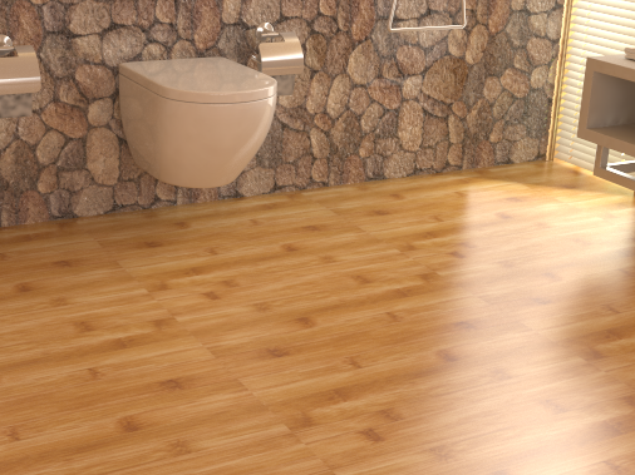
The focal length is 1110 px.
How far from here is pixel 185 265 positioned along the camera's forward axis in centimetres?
327

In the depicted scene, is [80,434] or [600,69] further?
[600,69]

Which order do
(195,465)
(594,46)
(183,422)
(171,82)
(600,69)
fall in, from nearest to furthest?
(195,465)
(183,422)
(171,82)
(600,69)
(594,46)

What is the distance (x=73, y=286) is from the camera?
3.08 metres

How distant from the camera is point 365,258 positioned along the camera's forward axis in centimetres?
339

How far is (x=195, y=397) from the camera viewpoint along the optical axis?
8.21 ft

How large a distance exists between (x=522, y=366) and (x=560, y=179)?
5.58 ft

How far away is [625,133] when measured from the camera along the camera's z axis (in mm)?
3602

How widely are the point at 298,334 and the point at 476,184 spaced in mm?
1540

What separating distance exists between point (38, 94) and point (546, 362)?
1.73 metres

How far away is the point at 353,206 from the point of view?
3.87 m

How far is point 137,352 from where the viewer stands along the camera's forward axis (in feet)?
8.88

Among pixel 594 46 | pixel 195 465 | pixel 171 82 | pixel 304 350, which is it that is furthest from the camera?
pixel 594 46

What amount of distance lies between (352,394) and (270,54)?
1424 millimetres

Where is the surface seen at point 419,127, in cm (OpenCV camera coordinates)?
(38, -41, 416)

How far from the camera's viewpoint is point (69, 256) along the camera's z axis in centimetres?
329

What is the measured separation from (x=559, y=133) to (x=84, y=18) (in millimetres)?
2024

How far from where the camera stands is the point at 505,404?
100 inches

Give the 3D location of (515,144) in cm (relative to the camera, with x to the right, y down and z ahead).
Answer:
(78, -37, 441)

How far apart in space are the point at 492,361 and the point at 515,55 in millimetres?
1846

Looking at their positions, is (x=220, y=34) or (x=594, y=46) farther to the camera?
(x=594, y=46)

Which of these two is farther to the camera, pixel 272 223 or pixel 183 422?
pixel 272 223

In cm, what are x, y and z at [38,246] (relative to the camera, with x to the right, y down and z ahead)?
(-85, 3, 336)
